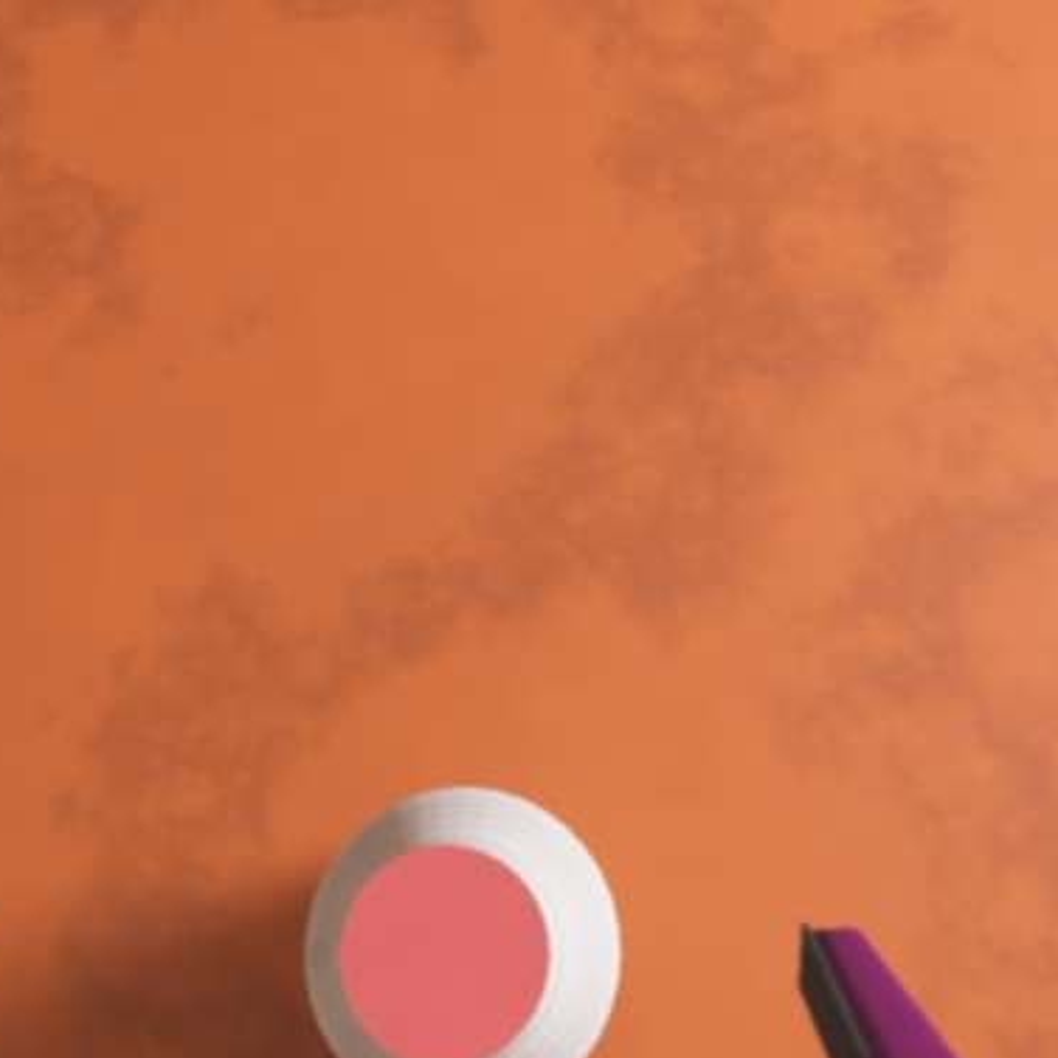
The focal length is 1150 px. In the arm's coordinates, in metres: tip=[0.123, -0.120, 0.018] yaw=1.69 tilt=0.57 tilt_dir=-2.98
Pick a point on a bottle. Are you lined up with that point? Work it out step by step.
Bottle: at (462, 944)
Going straight down, the gripper lands at: (447, 946)
Gap right in the image: about 0.002 m
Gap up in the image: about 0.000 m
Image right, in the arm's axes = (cos(yaw), sin(yaw)) = (cos(1.69), sin(1.69)) = (-0.119, 0.993)
Image up, in the arm's axes = (-sin(yaw), cos(yaw)) = (-0.993, -0.119)
Move = gap right * image right + gap up * image up = 0.002 * (-0.119, 0.993) + 0.000 * (-0.993, -0.119) = (0.000, 0.002) m
Goal = tip + move = (0.123, -0.120) + (0.000, 0.002) = (0.123, -0.118) m
Length of the move = sqrt(0.000^2 + 0.002^2) = 0.002 m
Lined up (within 0.02 m)? 0.002 < 0.02, so yes
